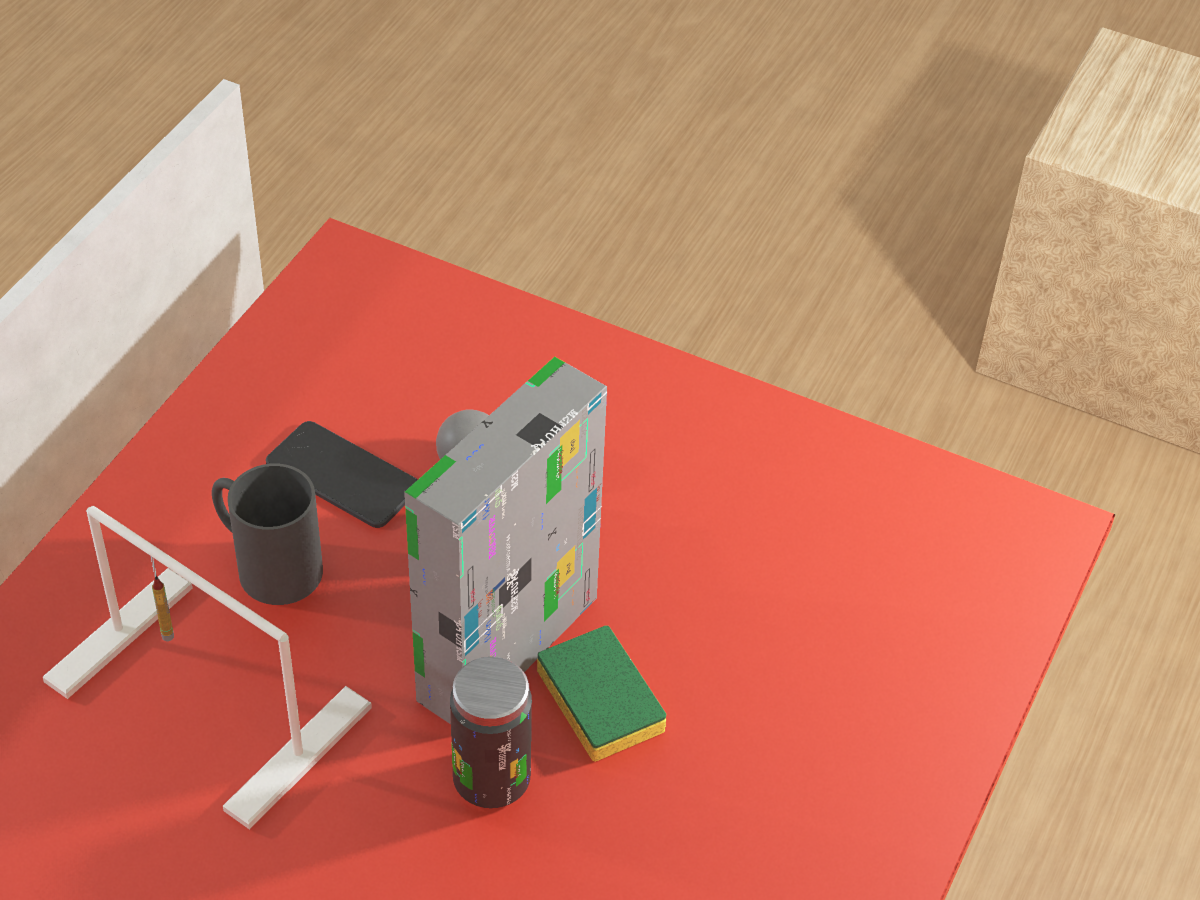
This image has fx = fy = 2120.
The sponge at (601, 693) lies at roughly 1.90 m from the camera.
Weighing the spot at (1153, 861) against the pen at (162, 610) for camera distance, the nearer is the pen at (162, 610).
The spot at (264, 810) sits 1.83 m from the camera.
Comparing the spot at (488, 781) and the phone at (345, 473), the more distant object is the phone at (345, 473).
The pen at (162, 610) and the sponge at (601, 693) are 0.39 m apart.
